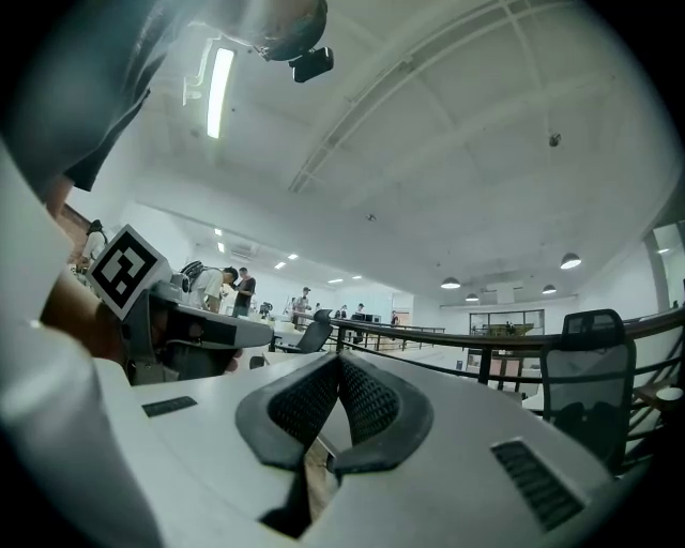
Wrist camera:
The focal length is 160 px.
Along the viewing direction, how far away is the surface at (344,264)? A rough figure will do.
Around 385 cm
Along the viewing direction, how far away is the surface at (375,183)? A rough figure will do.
Around 289 cm
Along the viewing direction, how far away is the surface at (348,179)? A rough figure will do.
Around 295 cm
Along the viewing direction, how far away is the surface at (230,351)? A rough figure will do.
Around 15 cm
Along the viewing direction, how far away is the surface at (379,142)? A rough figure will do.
Around 211 cm
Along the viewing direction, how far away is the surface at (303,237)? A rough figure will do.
Around 336 cm
